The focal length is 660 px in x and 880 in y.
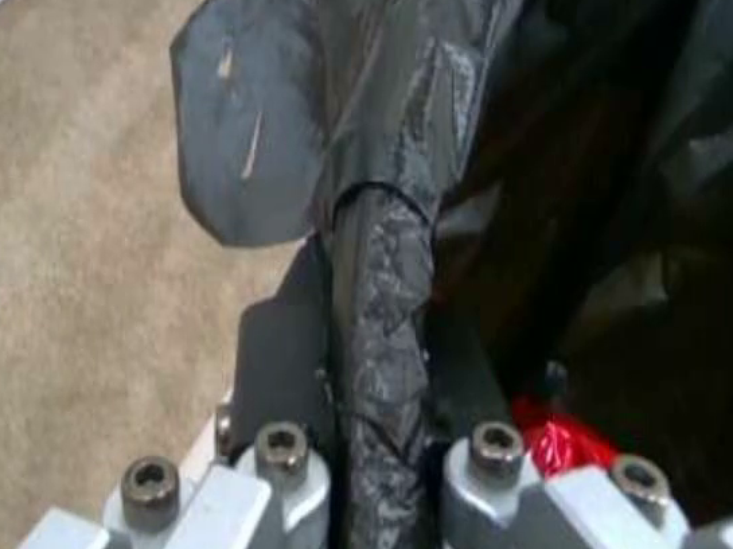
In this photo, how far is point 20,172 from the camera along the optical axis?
71.4 cm

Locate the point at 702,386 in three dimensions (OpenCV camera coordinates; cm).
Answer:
(10.6, 2.7, 22.3)

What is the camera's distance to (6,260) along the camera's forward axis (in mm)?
652

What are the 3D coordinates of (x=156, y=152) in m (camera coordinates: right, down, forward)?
(-0.283, -0.123, 0.861)

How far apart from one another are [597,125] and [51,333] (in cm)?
60.4

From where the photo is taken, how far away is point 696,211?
0.656 ft

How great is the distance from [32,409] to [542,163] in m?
0.564

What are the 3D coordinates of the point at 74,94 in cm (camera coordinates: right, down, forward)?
(-38.2, -17.7, 82.5)

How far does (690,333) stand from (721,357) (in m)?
0.012

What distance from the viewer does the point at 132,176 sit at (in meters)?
0.814

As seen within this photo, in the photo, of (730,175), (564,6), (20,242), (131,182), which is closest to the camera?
(564,6)

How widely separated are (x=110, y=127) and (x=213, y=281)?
210 mm

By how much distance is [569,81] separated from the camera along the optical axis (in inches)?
6.74

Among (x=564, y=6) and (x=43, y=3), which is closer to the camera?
(x=564, y=6)

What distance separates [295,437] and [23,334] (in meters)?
0.630

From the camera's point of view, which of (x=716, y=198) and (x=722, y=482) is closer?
(x=716, y=198)

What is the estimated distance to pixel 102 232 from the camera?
2.443 ft

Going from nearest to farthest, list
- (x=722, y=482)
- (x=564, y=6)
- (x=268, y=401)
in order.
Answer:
(x=268, y=401)
(x=564, y=6)
(x=722, y=482)

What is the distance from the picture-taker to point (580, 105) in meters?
0.178

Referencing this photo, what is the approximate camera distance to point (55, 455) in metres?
0.589

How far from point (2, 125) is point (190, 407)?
338 mm

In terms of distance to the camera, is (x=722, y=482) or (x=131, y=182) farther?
(x=131, y=182)

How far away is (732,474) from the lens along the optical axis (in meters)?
0.230
